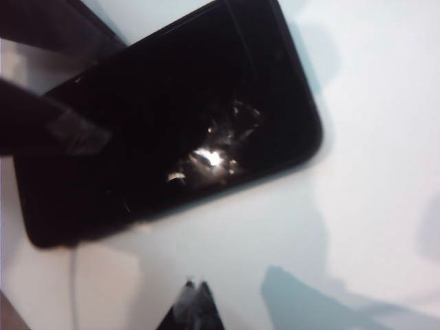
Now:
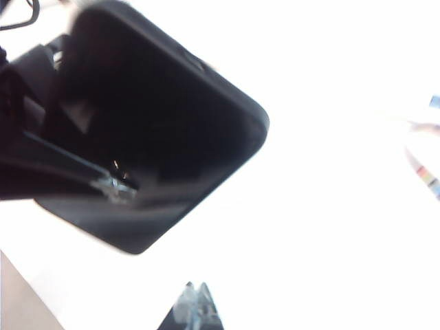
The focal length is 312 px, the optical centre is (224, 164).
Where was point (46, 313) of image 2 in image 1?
[3, 300]
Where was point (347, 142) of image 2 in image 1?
out of view
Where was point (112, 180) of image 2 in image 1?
moved
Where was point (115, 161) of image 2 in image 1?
moved
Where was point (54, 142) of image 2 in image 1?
moved
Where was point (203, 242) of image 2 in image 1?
[239, 204]
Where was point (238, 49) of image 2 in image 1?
out of view
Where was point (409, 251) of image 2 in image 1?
out of view
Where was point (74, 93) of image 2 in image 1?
moved
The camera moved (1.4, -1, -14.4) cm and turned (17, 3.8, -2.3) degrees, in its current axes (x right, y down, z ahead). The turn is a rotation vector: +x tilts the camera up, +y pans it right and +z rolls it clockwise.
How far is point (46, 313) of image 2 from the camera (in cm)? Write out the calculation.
Match in image 1: (3, 300)
Lens distortion: small
Corrected for the turn = (3, 300) rotated by (-17, -3.8, 2.3) degrees = (-90, 432)
Parallax in x = -90 - 46 = -136 px
Pixels from centre = -90 - 224 = -314 px
Depth = (focal length * move right - pixels from centre * move ahead) / parallax = (312 * 1.4 - (-314) * (-14.4)) / (-136) = (436.8 - 4521.6) / (-136) = -4084.8 / (-136) = 30.0 cm
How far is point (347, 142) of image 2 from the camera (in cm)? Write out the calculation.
Match in image 1: out of view, so can't triangulate
Depth: about 25.8 cm
